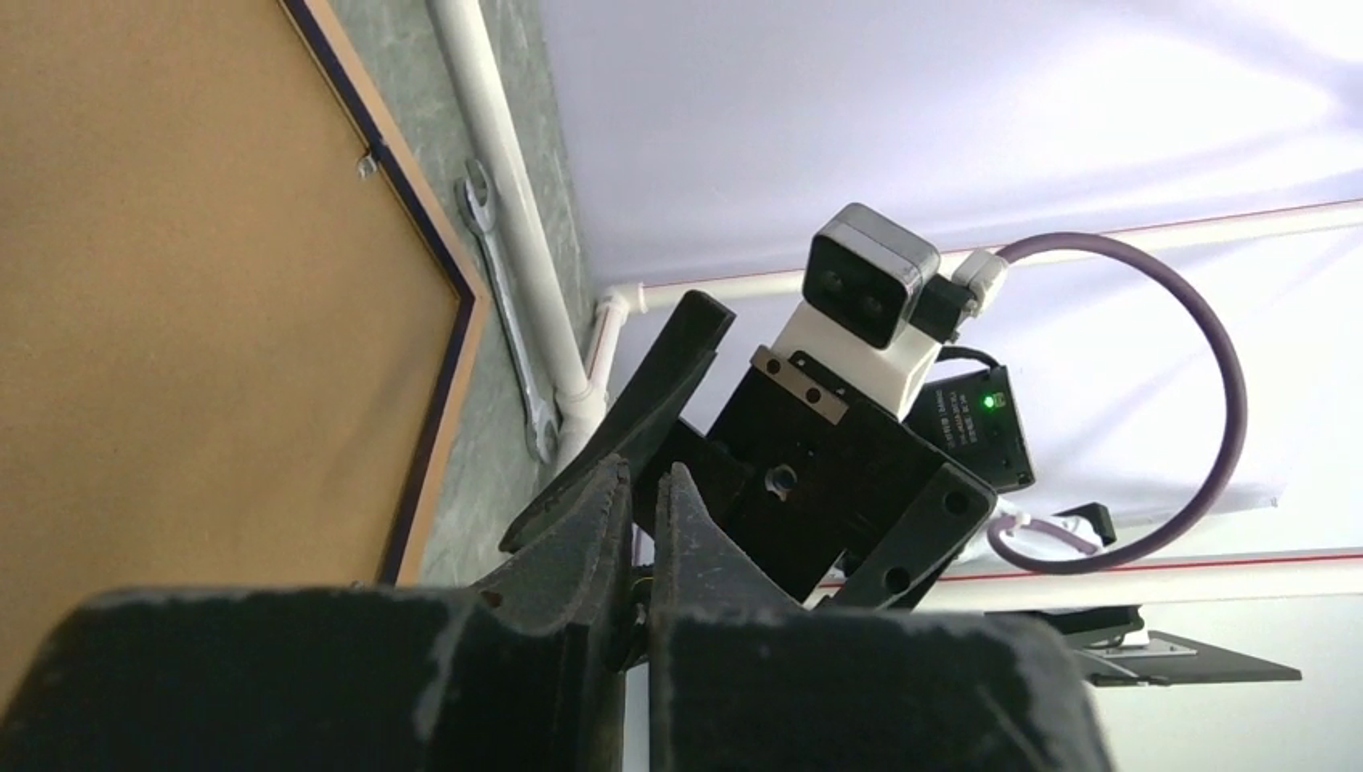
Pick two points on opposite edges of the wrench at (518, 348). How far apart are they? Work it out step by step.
True size ≈ 22.5 cm
Edges: (468, 164), (549, 462)
Size in pixels = √((549 − 468)² + (462 − 164)²) = 309 px
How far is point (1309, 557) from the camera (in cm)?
61.9
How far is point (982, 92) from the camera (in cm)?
65.9
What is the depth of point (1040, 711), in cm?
3.1
